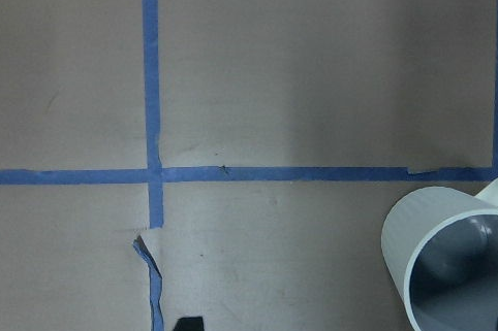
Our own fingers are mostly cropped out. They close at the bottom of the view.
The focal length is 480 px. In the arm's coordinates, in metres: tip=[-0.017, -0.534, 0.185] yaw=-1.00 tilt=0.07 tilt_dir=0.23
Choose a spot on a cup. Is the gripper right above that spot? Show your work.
Cup: at (470, 261)
Where the gripper would land: (323, 226)
Gap right in the picture ≈ 0.103 m
Gap up in the picture ≈ -0.027 m
Picture right, in the arm's axes = (cos(yaw), sin(yaw)) = (cos(-1.00), sin(-1.00)) = (0.540, -0.841)
Picture up, in the arm's axes = (-sin(yaw), cos(yaw)) = (0.841, 0.540)
Move = gap right × picture right + gap up × picture up = 0.103 × (0.540, -0.841) + (-0.027) × (0.841, 0.540) = (0.033, -0.101) m
Goal = tip + move = (-0.017, -0.534) + (0.033, -0.101) = (0.016, -0.635) m
Distance to move = √(0.033² + (-0.101)²) = 0.106 m
Lined up (within 0.02 m)? 0.106 ≥ 0.02, so no
